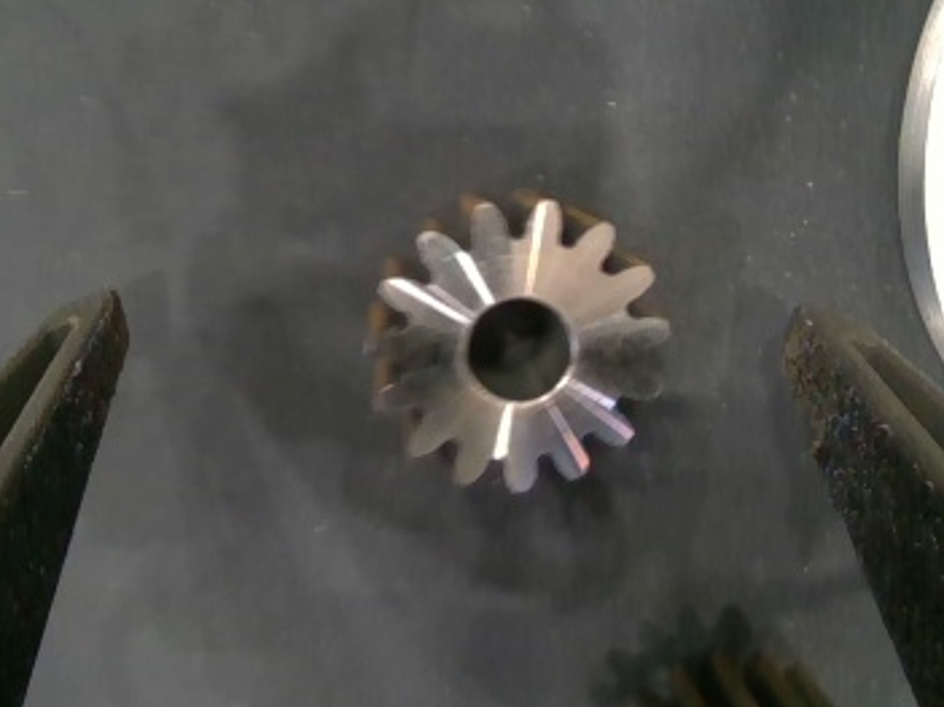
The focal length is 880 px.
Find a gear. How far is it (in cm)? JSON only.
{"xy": [517, 353], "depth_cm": 13.9}
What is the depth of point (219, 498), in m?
0.154
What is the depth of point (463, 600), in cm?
15.9
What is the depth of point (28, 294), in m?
0.145
